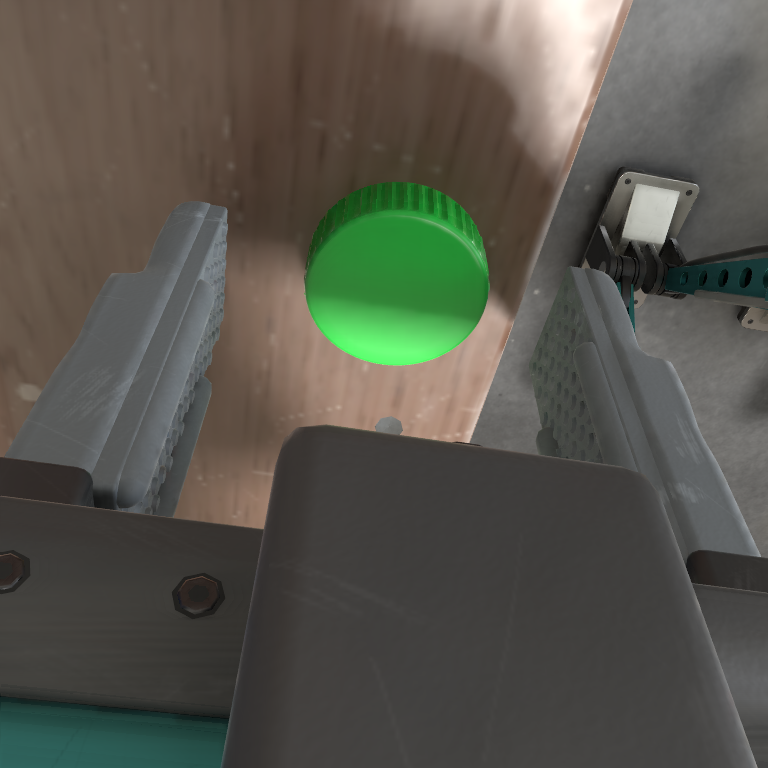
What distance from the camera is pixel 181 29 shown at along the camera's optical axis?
13.5 cm

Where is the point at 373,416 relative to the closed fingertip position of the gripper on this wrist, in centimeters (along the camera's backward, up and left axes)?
(-4.2, -2.9, 0.4)

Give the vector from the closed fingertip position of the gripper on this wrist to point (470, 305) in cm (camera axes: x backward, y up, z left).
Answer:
(0.0, -0.3, -1.8)

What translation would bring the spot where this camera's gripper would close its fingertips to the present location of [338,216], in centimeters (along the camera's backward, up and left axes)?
(0.6, 1.5, 1.1)

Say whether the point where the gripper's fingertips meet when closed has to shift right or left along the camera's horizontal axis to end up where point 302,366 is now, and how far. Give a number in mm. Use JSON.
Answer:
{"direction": "left", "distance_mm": 23}

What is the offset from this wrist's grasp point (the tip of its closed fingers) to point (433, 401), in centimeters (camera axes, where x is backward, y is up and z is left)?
(-3.8, -2.5, -1.2)

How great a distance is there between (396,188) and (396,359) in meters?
0.039

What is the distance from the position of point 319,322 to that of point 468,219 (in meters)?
0.040

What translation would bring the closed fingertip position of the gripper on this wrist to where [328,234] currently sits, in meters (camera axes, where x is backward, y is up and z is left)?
(0.008, 0.011, 0.013)

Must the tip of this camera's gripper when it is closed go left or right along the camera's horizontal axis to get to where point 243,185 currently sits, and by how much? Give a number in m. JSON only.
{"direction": "left", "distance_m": 0.032}

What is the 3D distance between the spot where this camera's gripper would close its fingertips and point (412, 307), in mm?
6

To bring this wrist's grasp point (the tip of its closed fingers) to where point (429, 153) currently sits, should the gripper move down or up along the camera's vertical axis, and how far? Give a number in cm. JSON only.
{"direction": "up", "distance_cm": 2.8}

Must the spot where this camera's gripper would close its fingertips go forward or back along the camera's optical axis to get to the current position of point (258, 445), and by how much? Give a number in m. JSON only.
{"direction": "forward", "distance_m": 0.050}

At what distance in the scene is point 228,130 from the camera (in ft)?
0.483

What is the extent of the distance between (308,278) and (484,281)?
38 mm

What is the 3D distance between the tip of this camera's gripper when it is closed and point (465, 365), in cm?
3.9

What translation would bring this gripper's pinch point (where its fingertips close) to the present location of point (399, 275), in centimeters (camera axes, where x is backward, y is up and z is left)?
(0.4, 0.3, -0.2)

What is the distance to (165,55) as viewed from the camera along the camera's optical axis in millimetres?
138

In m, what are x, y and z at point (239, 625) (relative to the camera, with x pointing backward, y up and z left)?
(-0.066, -0.022, 0.013)

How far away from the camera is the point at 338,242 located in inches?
5.82
